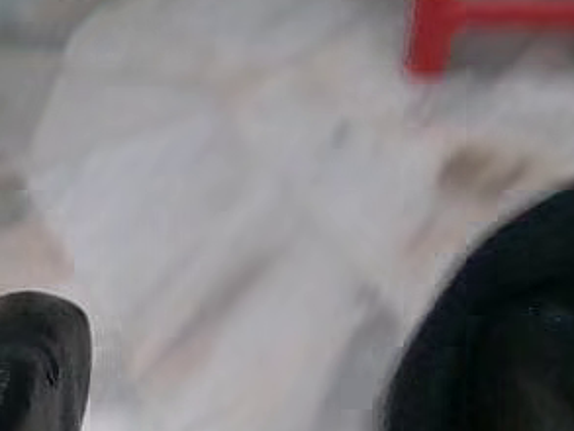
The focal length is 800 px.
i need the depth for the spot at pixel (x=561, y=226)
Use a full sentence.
Along the camera's viewing axis, the spot at pixel (x=561, y=226) is 9.8 centimetres out.
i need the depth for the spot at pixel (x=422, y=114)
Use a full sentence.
Along the camera's viewing axis, the spot at pixel (x=422, y=114) is 108.1 centimetres out.
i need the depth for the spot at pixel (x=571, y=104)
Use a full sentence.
Along the camera's viewing axis, the spot at pixel (x=571, y=104) is 107.8 centimetres out.
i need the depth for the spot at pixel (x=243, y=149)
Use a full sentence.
Along the camera's viewing axis, the spot at pixel (x=243, y=149) is 108.9 centimetres out.
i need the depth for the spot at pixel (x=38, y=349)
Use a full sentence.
Along the camera's viewing axis, the spot at pixel (x=38, y=349) is 7.4 centimetres out.
